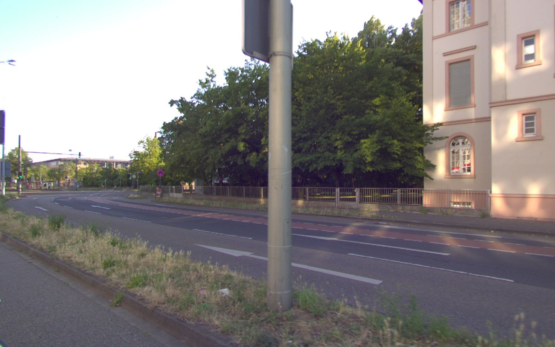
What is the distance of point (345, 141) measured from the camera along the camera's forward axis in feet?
63.0

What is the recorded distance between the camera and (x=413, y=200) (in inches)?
685

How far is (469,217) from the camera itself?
15.3m

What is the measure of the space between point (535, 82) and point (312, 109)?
10.1 meters

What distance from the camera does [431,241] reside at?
9.38 meters

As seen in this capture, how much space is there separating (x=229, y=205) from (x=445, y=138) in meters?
14.3

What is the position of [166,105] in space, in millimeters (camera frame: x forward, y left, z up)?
(31557, 10014, 6001)

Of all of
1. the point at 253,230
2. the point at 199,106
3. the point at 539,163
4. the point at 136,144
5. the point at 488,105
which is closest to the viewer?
the point at 253,230

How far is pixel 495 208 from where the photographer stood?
17921 mm

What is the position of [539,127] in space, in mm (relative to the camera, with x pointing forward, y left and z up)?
(13748, -10285, 1761)

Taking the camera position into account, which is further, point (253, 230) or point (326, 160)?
point (326, 160)

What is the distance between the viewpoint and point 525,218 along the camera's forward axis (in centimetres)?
1390

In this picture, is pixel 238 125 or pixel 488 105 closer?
pixel 488 105

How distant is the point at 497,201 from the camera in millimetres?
14628

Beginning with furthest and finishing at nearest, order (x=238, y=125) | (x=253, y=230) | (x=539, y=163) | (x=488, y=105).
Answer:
(x=238, y=125)
(x=488, y=105)
(x=539, y=163)
(x=253, y=230)

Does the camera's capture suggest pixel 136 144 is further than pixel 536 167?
Yes

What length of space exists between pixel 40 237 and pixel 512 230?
1398cm

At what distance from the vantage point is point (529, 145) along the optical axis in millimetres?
13952

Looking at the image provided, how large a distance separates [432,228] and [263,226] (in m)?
6.37

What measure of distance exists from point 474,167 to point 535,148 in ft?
16.1

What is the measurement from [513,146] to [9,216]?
67.4 feet

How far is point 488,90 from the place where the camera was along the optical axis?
18.3m

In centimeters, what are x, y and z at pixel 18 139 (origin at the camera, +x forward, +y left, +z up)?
(4692, 3492, 441)
